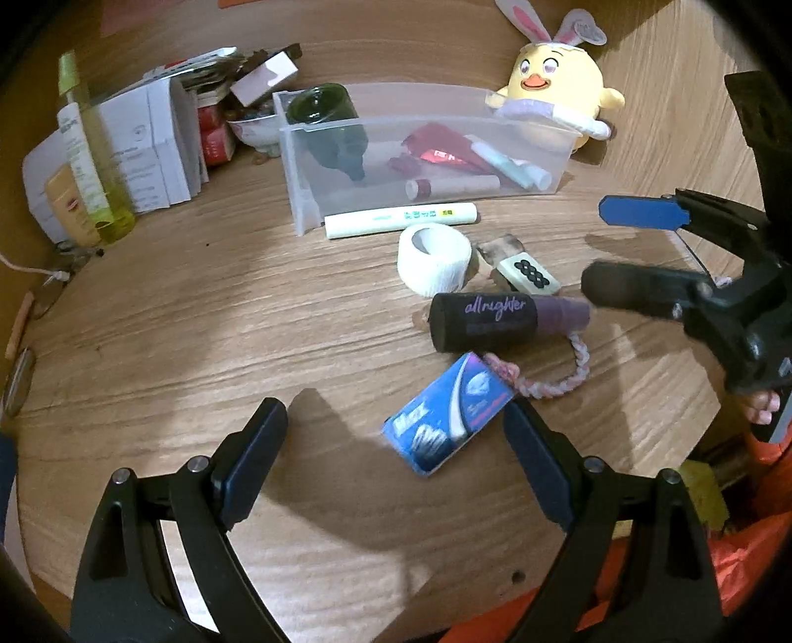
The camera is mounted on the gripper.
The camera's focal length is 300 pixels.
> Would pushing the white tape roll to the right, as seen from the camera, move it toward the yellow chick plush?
yes
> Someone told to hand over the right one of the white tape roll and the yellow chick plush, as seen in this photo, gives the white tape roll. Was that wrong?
yes
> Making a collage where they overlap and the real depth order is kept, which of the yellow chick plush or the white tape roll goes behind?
the yellow chick plush
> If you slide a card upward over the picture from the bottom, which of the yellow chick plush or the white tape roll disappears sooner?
the white tape roll
